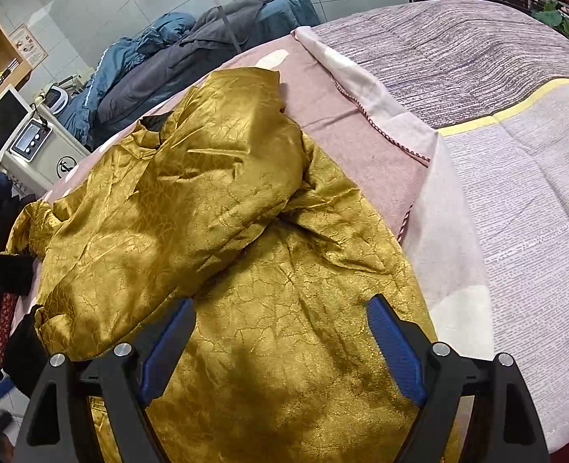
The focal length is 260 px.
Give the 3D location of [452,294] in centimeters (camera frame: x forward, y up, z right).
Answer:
(11.6, -3.5, 9.3)

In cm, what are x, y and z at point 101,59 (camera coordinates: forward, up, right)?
(111.6, 120.4, -127.8)

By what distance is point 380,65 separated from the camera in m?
0.245

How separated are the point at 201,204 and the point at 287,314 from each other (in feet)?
0.286

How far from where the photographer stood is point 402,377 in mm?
70

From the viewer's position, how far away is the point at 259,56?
0.399 metres

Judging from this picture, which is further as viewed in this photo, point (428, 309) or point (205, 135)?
point (205, 135)

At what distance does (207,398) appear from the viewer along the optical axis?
133 mm

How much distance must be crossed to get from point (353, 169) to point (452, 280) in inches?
4.46

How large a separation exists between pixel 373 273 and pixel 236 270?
88 millimetres

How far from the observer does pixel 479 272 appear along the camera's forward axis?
0.369ft

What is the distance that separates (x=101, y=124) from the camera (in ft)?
3.782

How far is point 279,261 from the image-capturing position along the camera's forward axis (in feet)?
0.532

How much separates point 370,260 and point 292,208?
6.2cm

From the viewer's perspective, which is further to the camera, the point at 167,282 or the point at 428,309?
the point at 167,282

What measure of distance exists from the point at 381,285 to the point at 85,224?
39.4 cm

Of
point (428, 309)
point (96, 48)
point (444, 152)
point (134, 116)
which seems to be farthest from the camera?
point (96, 48)

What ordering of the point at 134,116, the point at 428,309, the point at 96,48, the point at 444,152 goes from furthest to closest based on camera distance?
1. the point at 96,48
2. the point at 134,116
3. the point at 444,152
4. the point at 428,309

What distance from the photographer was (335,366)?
123 mm

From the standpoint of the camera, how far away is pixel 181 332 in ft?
0.305

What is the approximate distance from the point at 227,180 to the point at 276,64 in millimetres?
308

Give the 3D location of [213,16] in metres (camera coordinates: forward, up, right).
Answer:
(0.652, 0.779, -0.253)

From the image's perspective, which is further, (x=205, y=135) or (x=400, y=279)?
(x=205, y=135)
